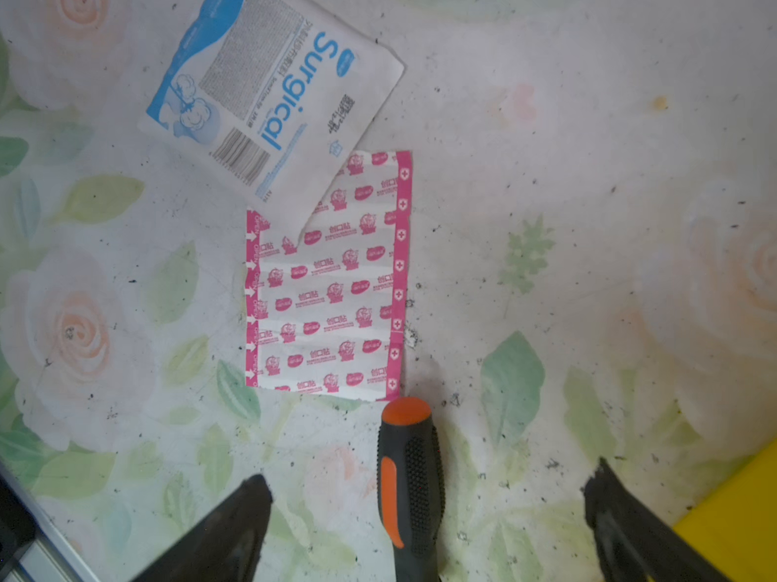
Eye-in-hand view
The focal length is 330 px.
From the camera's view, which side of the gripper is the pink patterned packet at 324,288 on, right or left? Left.
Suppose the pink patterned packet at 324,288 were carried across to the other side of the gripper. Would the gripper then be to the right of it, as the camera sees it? No.
